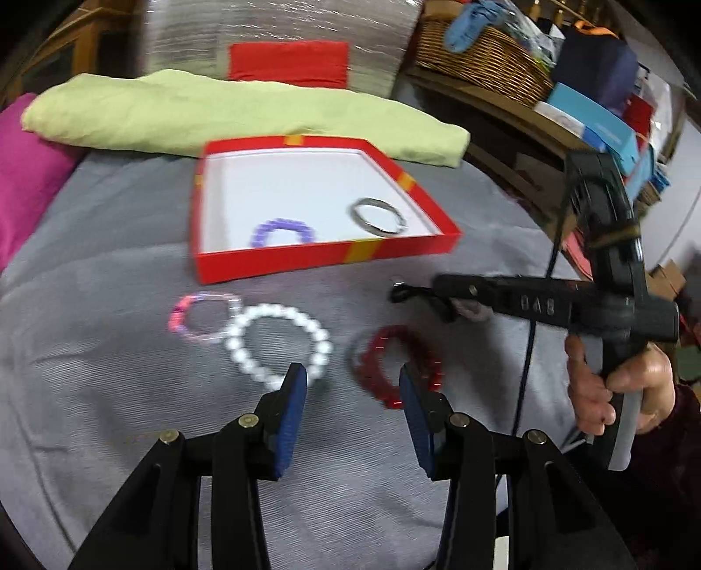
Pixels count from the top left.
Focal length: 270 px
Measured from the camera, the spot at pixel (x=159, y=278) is 18.1 centimetres away.
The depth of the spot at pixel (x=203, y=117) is 27.6 centimetres.
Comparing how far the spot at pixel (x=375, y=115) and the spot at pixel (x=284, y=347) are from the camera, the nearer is the spot at pixel (x=284, y=347).
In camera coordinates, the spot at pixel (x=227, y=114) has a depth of 29.6 centimetres.
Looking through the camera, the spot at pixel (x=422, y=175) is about 45.1 centimetres away.
